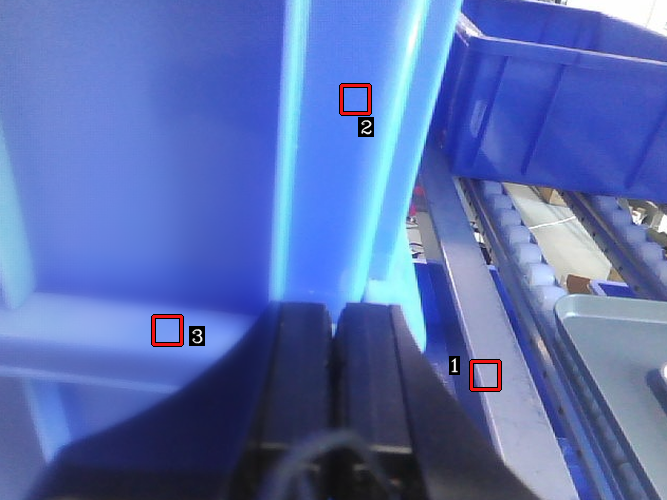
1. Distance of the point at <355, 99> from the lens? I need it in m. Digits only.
0.117
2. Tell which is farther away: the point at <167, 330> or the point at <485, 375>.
point at <485, 375>
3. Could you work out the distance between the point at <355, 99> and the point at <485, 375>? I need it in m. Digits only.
0.271
